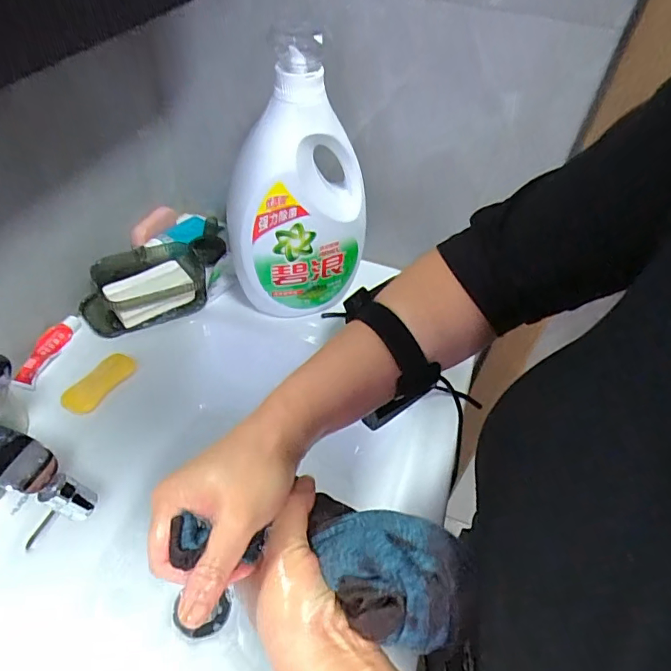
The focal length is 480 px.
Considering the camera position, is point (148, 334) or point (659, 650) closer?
point (659, 650)

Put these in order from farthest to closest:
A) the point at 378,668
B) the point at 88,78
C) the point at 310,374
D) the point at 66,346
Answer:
the point at 66,346 > the point at 88,78 > the point at 310,374 > the point at 378,668

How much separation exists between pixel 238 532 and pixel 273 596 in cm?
4.5

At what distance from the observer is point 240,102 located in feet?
2.088

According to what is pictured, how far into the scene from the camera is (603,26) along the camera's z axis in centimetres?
45.6

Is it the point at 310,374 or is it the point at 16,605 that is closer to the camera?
the point at 310,374

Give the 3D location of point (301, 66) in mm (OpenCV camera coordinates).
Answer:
(-32, -255, 457)

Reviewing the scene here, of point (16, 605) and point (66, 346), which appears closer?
point (16, 605)

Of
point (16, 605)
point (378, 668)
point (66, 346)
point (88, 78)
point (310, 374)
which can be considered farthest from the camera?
point (66, 346)

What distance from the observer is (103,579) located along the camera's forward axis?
1.707 ft

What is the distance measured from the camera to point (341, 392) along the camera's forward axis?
33.0 centimetres

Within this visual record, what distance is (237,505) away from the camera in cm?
27.9

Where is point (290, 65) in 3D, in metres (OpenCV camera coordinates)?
(-0.043, -0.256, 0.457)

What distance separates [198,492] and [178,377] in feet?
1.296

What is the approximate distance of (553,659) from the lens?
0.248 metres

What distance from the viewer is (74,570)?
50.7cm

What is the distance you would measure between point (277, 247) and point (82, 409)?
0.287m

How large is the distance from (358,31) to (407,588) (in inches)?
20.65

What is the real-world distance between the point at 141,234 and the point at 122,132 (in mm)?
140

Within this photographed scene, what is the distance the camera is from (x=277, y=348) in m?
0.675

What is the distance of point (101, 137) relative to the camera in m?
0.677

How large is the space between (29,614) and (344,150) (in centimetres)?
56.6

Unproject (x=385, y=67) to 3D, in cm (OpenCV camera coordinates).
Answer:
(5.9, -31.5, 56.6)
